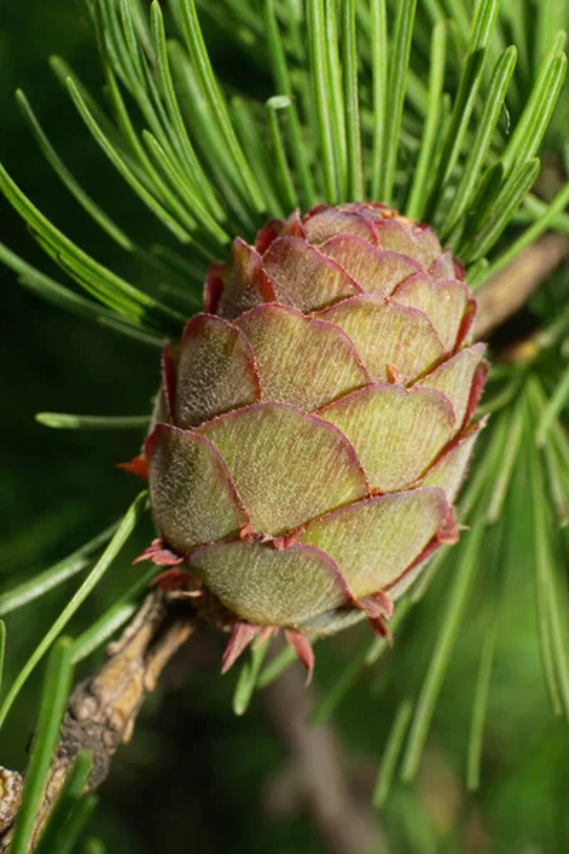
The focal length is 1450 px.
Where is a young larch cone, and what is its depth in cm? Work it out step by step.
Pixel: (315, 426)
Edge pixels: (229, 665), (379, 204)
Size in the image = sqrt((379 - 229)^2 + (665 - 204)^2) = 485 px
Physical size: about 2.6 cm
Depth = focal length * physical size / size in the image = 1450 * 2.6 / 485 = 7.8 cm
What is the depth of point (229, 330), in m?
0.08
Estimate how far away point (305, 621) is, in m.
0.08
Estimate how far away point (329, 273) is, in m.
0.08
